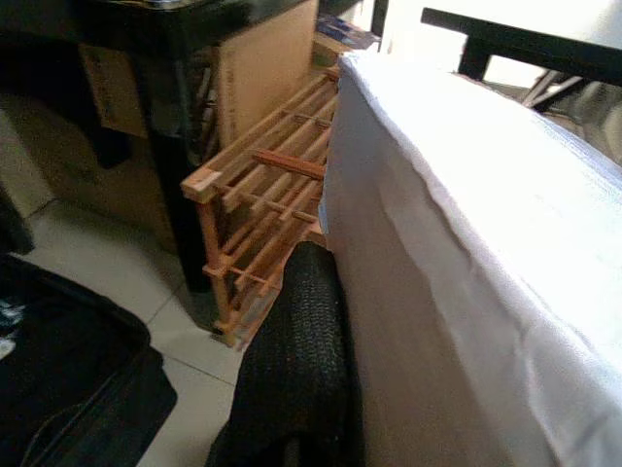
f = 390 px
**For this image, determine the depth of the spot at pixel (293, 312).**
The spot at pixel (293, 312) sits about 6 cm away.

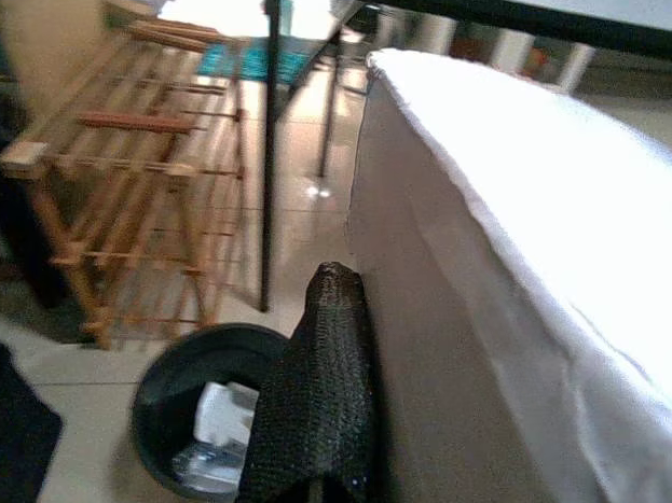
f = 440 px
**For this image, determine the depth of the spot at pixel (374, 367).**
The spot at pixel (374, 367) sits about 7 cm away.

